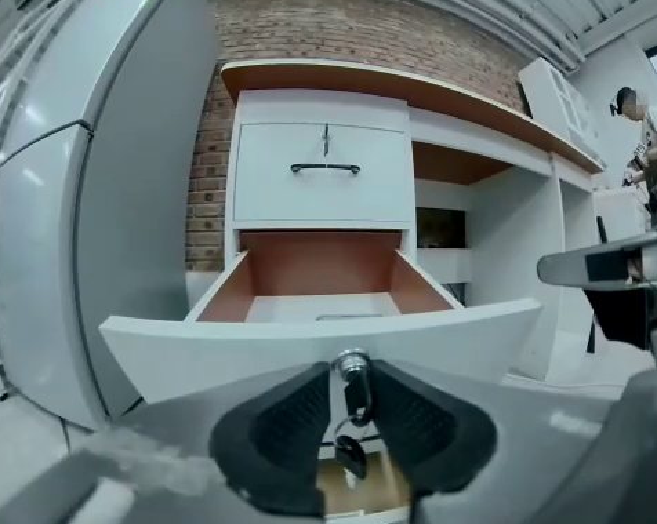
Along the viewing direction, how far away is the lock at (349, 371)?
10.6 cm.
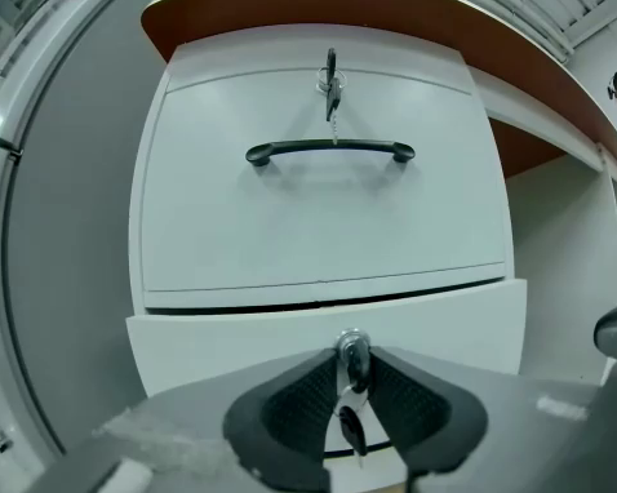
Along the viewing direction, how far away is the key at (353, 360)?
9.7 cm.
